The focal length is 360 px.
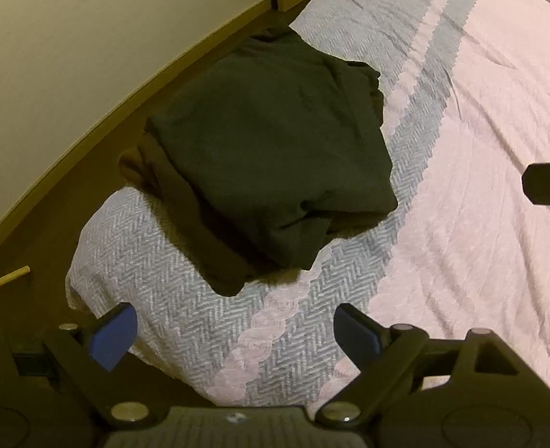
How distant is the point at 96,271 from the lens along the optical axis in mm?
424

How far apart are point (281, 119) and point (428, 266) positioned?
0.842ft

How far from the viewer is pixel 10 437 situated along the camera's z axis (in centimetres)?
4.2

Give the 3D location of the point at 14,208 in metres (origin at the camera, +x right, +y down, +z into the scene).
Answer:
(-1.024, -0.064, 1.158)

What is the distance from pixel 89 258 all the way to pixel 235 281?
0.702 ft

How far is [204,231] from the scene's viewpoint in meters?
0.381

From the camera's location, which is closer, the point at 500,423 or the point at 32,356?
the point at 500,423

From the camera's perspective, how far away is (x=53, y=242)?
3.833ft

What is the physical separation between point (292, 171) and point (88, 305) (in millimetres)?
324

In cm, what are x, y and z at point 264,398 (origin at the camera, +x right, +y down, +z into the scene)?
(-0.7, 16.9, 32.3)

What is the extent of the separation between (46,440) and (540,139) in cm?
76.8

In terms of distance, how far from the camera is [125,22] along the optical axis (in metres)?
1.202

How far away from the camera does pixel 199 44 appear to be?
1602mm

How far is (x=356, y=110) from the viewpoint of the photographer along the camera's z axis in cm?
47.2

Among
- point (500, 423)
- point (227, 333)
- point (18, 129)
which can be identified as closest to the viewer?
point (500, 423)

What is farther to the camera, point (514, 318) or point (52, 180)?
point (52, 180)

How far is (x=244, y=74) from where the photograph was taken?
1.635ft

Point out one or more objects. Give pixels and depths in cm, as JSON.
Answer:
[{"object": "bed", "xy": [507, 251], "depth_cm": 43.6}, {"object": "bedspread", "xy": [164, 279], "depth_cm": 39.3}, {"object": "brown garment", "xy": [185, 210], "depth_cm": 38.6}]
